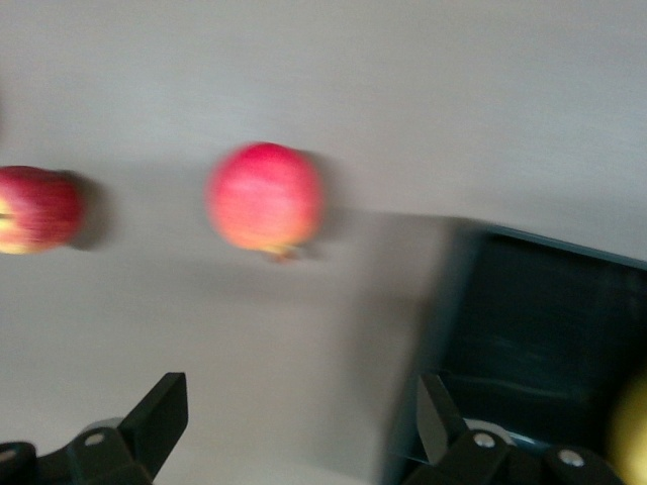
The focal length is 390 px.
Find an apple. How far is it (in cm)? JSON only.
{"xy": [36, 206], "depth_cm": 29.8}
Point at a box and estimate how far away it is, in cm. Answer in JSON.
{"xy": [536, 324], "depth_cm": 30.6}
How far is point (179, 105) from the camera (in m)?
0.316
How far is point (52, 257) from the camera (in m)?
0.371
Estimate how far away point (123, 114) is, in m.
0.326
